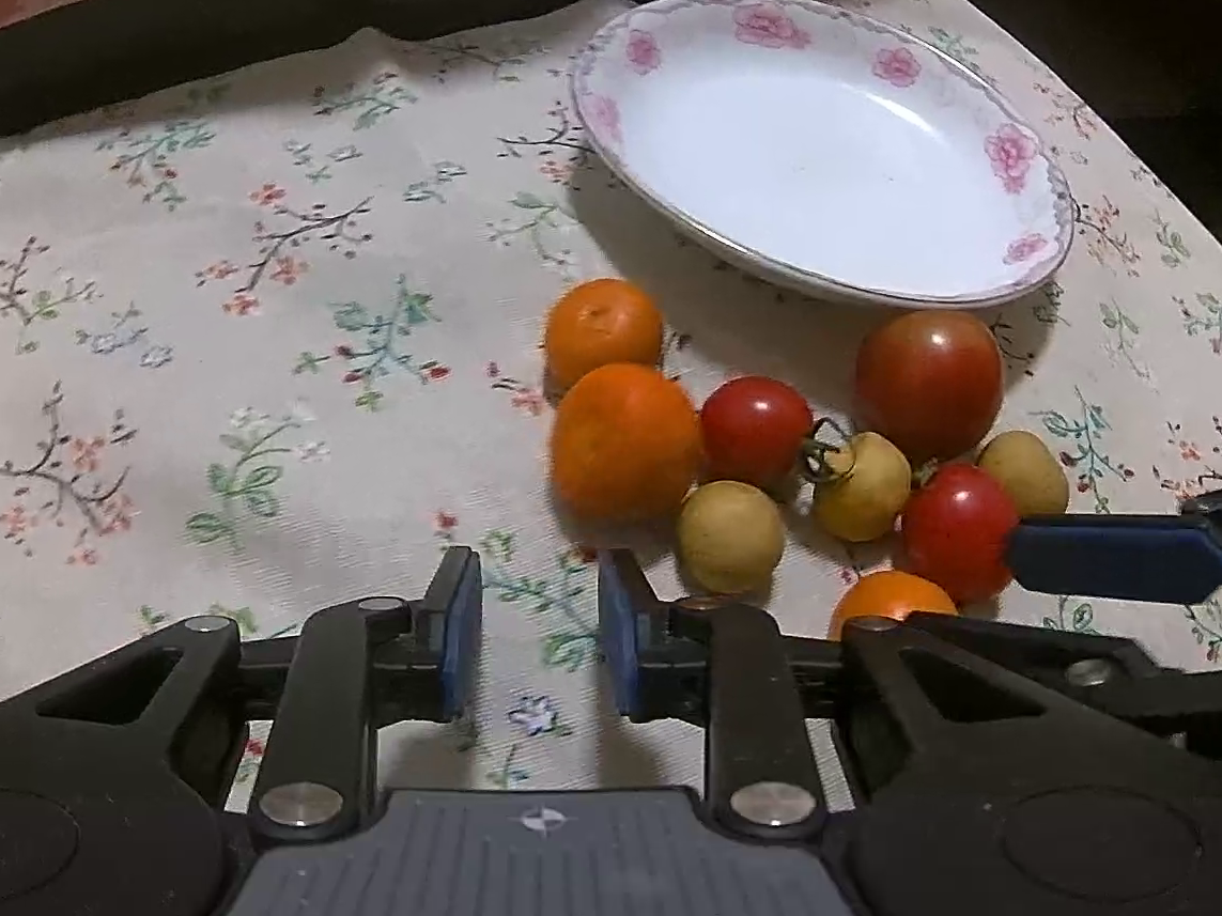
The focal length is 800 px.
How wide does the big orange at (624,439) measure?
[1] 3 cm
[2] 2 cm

1

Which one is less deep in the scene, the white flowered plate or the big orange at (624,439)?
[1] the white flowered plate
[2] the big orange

2

